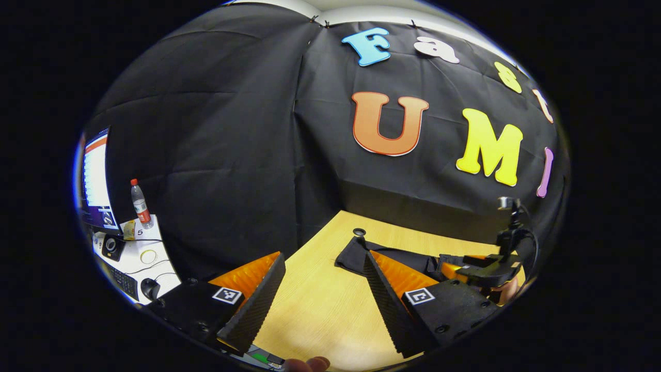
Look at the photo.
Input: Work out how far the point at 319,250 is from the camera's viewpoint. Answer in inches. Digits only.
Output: 19.7
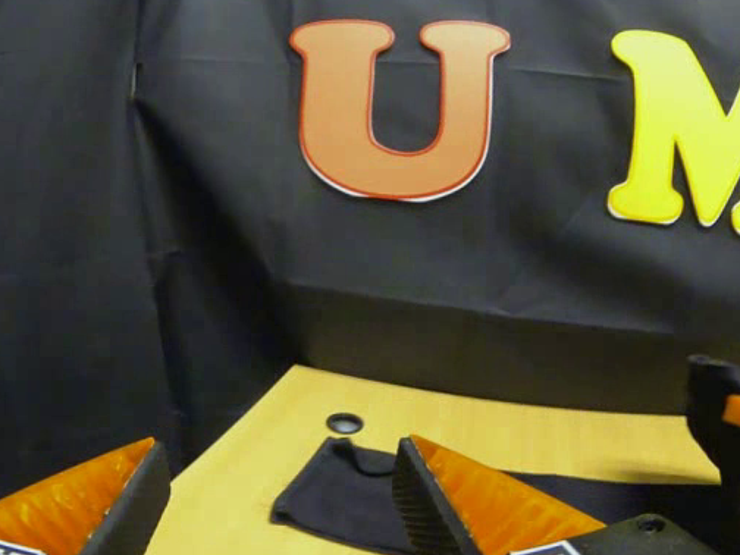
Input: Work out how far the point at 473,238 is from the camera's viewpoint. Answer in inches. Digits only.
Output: 24.3
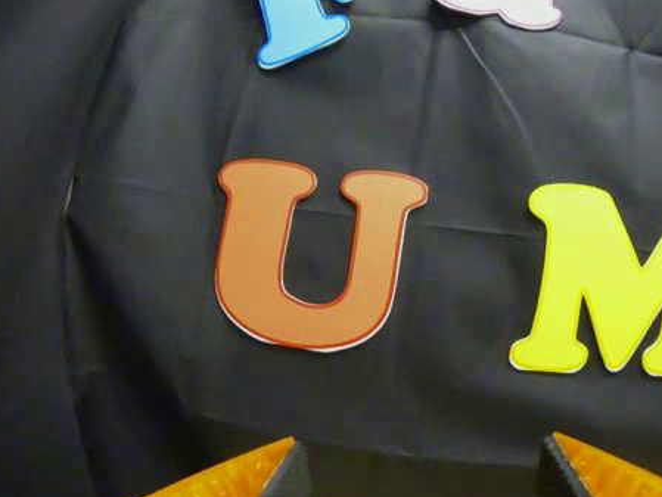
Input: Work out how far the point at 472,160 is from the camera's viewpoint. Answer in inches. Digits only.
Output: 23.7
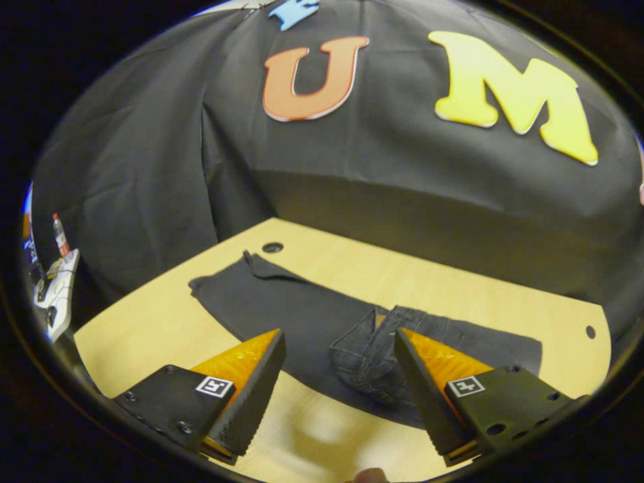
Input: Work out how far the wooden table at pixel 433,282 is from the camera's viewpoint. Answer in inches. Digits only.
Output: 15.6
